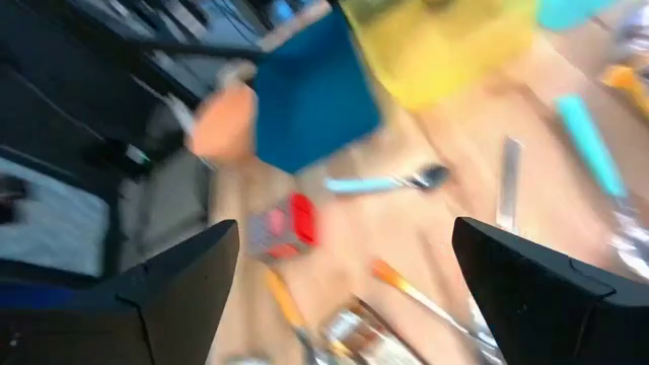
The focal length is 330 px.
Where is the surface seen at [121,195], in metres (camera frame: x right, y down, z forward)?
(-1.748, 0.133, 2.840)

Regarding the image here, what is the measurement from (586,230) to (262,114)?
0.43m

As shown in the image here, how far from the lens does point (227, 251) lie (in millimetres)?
94

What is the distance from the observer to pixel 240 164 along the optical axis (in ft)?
1.98

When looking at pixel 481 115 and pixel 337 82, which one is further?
pixel 337 82

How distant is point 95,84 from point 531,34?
341.9cm

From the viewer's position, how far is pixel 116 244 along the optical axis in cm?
239.9

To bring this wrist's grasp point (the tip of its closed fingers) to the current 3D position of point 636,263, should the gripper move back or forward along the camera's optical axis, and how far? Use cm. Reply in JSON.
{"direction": "forward", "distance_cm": 12.6}

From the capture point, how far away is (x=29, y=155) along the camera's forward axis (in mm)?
2378

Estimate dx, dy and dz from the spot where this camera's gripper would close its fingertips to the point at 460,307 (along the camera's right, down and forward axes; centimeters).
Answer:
(11.5, 9.8, 18.9)

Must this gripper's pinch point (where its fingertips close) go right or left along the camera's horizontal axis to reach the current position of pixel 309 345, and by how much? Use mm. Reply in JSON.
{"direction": "left", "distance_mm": 25}

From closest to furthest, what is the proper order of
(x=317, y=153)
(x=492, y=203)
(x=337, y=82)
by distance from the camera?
(x=492, y=203)
(x=317, y=153)
(x=337, y=82)

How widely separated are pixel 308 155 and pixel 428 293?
24.1 cm

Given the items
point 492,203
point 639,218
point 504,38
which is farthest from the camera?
point 504,38

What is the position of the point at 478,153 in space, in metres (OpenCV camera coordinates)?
(0.169, -0.029, 0.359)

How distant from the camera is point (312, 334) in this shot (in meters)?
0.37

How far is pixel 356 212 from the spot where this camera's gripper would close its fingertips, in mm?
305

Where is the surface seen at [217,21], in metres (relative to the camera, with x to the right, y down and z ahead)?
(-0.556, -0.833, 1.730)

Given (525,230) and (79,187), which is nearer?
(525,230)

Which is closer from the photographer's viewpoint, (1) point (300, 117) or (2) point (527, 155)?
(2) point (527, 155)

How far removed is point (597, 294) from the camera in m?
0.06

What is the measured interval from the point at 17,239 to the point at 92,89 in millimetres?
1503

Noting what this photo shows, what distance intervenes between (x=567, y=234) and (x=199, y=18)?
5.972ft

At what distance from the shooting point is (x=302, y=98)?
1.951ft

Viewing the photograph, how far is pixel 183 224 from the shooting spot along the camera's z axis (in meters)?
2.21

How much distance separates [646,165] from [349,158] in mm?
301

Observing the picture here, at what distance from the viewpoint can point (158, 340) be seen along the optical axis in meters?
0.06
